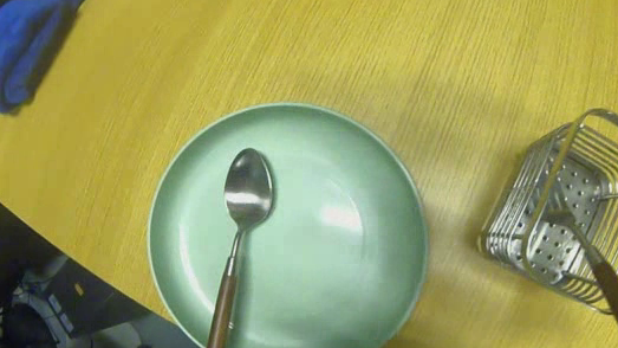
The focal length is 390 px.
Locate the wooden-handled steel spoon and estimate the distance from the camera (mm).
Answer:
(234, 265), 265 mm

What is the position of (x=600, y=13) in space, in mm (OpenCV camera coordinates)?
(254, -183, 247)

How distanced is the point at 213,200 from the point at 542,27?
0.313 meters

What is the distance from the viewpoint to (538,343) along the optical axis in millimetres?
214

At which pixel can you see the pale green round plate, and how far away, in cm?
(333, 265), 25.9 cm

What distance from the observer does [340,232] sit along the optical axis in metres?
0.263

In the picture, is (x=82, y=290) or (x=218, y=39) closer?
(x=218, y=39)

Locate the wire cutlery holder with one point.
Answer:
[587,204]

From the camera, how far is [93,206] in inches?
12.97

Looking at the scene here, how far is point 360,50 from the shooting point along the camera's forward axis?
11.55 inches

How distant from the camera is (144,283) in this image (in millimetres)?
301

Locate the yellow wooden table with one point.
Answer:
[392, 27]

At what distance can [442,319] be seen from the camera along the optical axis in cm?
23.8

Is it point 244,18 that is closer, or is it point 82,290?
point 244,18

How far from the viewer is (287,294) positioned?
263 millimetres

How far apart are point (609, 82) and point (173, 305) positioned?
39.7cm

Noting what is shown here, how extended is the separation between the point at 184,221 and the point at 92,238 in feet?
0.386

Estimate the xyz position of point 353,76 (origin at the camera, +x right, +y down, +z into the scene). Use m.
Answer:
(0.033, -0.087, 0.290)

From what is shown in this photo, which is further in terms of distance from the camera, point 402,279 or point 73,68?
point 73,68

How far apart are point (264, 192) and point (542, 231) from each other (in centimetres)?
20.1

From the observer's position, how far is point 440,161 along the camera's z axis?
0.261 m
